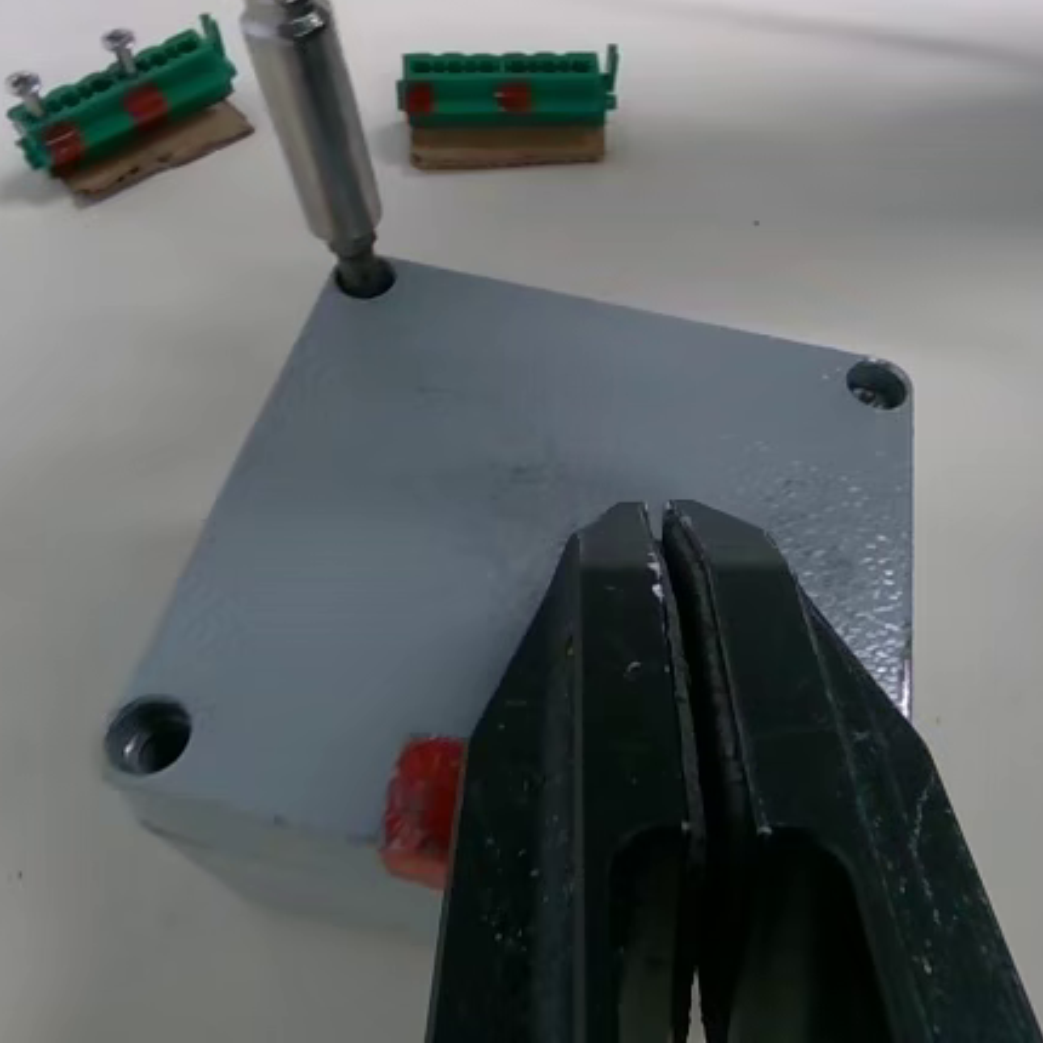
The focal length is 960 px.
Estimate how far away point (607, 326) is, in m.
0.122
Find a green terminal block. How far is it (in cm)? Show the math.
Pixel: (76, 122)
Opposite edges: (21, 144), (224, 54)
Span in pixels = √((224 - 21)² + (144 - 54)²) = 222 px
Actual span ≈ 4.8 cm
Depth = focal length × actual span / span in pixels = 960 × 4.8 / 222 = 20.8 cm
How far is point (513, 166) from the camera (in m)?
0.214
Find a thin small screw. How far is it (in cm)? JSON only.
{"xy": [120, 42], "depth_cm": 20.7}
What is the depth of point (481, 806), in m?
0.061
